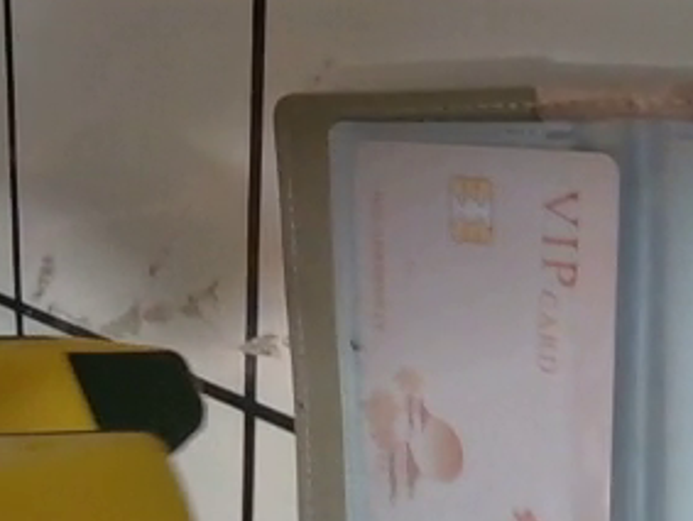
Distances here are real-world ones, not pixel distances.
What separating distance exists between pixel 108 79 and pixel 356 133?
88mm

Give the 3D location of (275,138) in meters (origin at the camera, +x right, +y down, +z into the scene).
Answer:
(-0.015, -0.026, 0.205)

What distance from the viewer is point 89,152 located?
0.252 meters

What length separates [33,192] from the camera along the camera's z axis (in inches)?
10.74

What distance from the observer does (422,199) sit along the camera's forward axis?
0.172m

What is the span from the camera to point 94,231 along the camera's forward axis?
10.08 inches

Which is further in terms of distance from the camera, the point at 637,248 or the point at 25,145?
the point at 25,145

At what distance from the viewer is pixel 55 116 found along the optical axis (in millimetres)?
259

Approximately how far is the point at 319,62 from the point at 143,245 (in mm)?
76

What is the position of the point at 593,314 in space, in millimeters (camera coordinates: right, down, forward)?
(39, 8, 152)

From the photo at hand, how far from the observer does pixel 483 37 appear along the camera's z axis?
0.168 m

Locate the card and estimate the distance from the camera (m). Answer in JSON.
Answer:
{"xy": [481, 385], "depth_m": 0.170}

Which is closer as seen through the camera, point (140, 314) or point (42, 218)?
point (140, 314)

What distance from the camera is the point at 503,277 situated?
0.163m

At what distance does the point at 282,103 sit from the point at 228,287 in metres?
0.047

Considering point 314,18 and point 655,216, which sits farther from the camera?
point 314,18

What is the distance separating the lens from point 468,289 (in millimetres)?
168

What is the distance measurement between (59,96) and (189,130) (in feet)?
0.173
